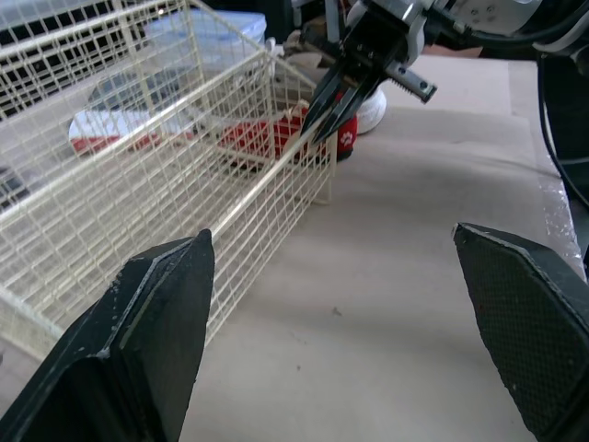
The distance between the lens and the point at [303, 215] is 13.5in.
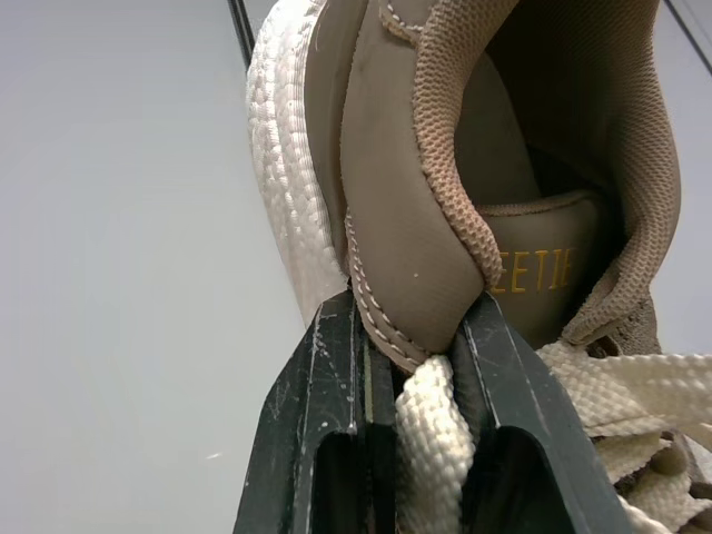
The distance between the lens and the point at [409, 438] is 2.5in.
